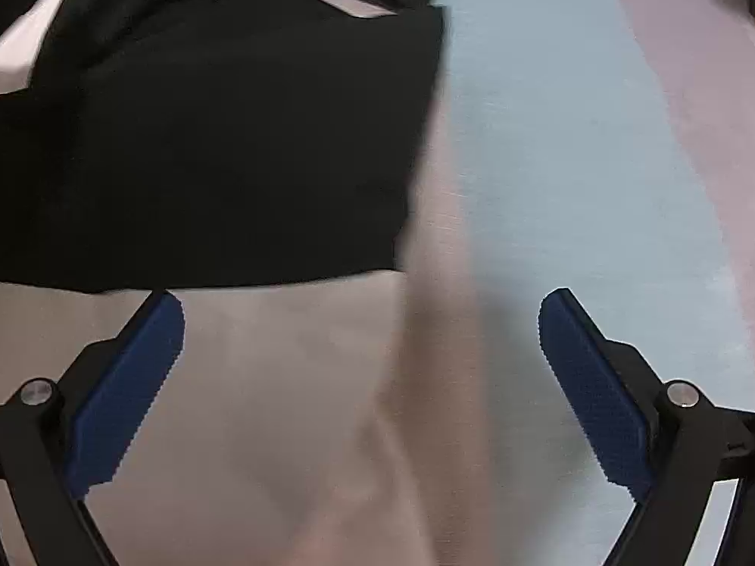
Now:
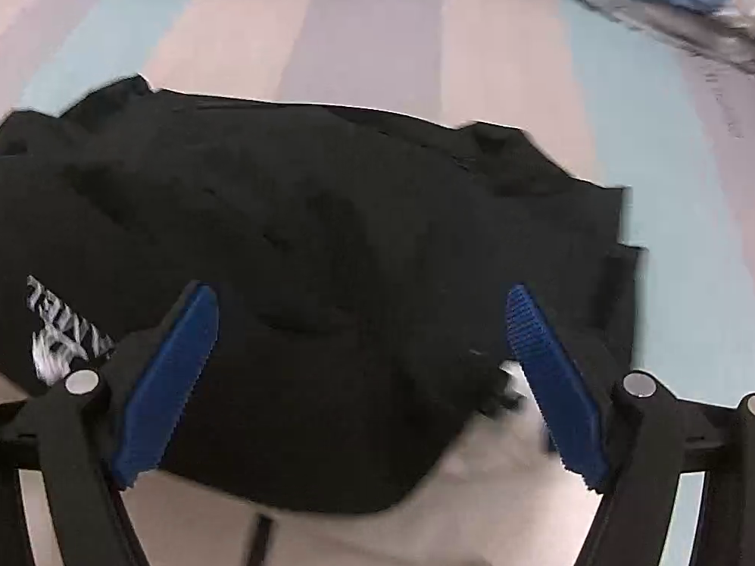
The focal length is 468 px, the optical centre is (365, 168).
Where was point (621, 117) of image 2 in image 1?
out of view
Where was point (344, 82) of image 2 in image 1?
out of view
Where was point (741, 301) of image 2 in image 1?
[673, 191]
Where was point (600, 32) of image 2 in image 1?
out of view
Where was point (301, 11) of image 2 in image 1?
out of view
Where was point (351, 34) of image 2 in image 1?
out of view
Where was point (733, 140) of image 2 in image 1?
out of view
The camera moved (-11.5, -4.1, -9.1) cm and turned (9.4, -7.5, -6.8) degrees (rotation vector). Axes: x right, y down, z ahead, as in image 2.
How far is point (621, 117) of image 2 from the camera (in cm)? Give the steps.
Same point in image 1: out of view, so can't triangulate
Estimated depth ≈ 39.4 cm
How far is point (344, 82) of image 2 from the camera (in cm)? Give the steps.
Same point in image 1: out of view, so can't triangulate
Estimated depth ≈ 41.4 cm
